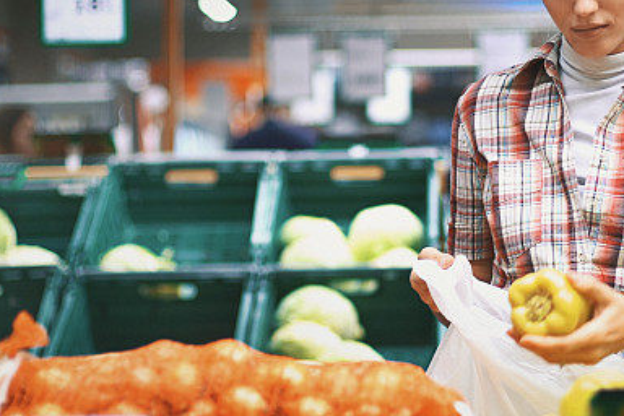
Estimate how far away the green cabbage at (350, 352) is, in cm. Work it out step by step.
Opposite edges: (317, 357), (382, 356)
Physical span ≈ 23.9 cm
Apparent span = sqrt((382 - 317)^2 + (357 - 356)^2) = 65 px
Focal length ≈ 950 px
Distance from the camera = focal length * physical span / apparent span = 950 * 23.9 / 65 = 349.3 cm
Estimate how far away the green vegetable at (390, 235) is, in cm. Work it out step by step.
Opposite edges: (348, 242), (421, 220)
Physical span ≈ 32.5 cm
Apparent span = sqrt((421 - 348)^2 + (242 - 220)^2) = 76 px
Distance from the camera = focal length * physical span / apparent span = 950 * 32.5 / 76 = 406.2 cm
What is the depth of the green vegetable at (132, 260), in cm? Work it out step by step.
Opposite edges: (98, 263), (175, 263)
Physical span ≈ 31.3 cm
Apparent span = 175 - 98 = 77 px
Distance from the camera = focal length * physical span / apparent span = 950 * 31.3 / 77 = 386.2 cm
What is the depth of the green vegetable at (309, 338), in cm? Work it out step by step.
Opposite edges: (272, 334), (341, 343)
Physical span ≈ 25.4 cm
Apparent span = sqrt((341 - 272)^2 + (343 - 334)^2) = 70 px
Distance from the camera = focal length * physical span / apparent span = 950 * 25.4 / 70 = 344.7 cm
